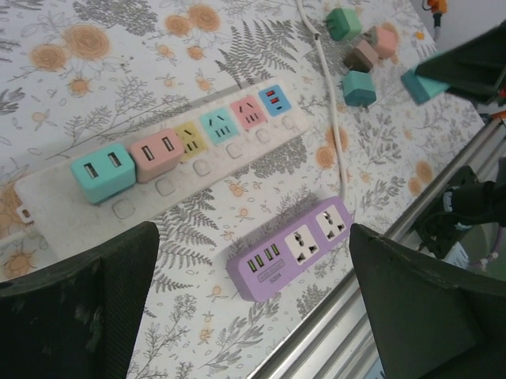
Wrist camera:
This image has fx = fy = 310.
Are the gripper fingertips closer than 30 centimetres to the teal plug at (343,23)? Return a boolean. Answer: False
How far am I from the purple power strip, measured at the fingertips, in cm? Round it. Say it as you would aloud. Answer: Eighteen centimetres.
